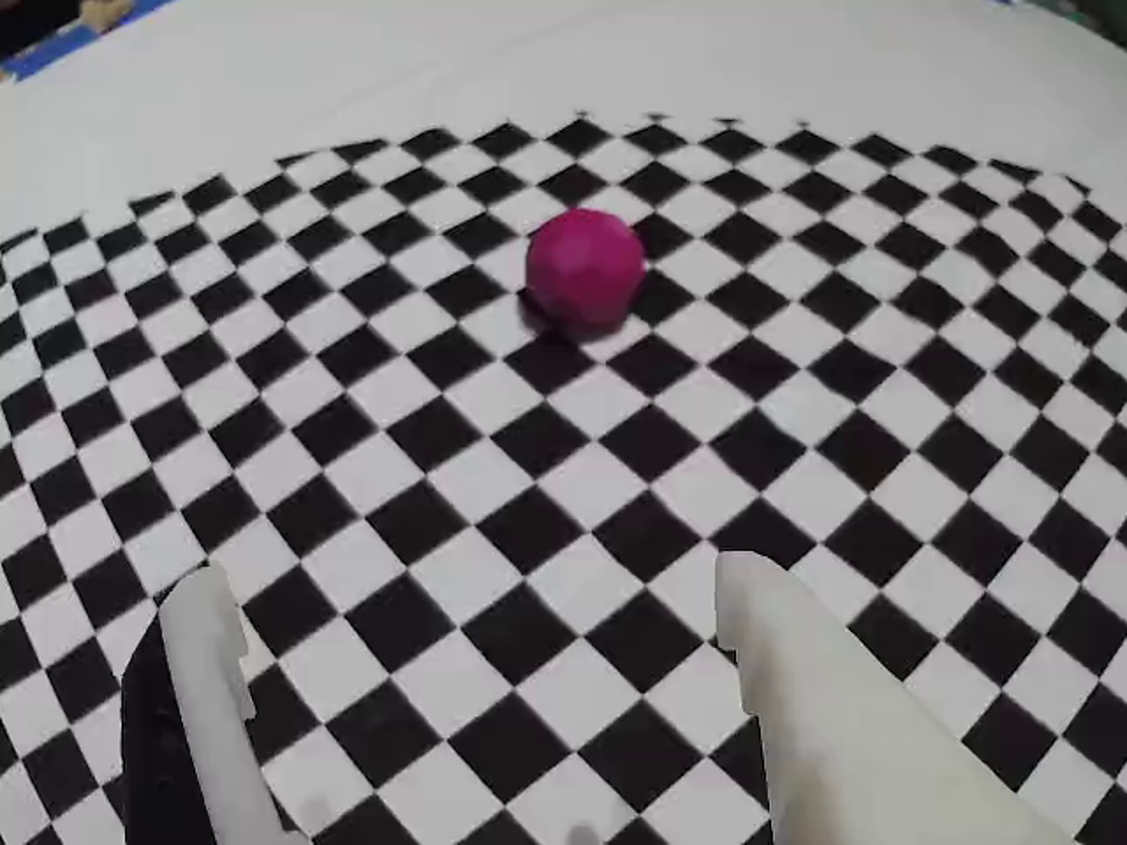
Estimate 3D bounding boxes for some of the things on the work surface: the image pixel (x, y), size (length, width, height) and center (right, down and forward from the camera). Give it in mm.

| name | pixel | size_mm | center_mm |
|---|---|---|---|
| magenta ball | [585, 268] | [30, 21, 31] | [6, -38, 267] |

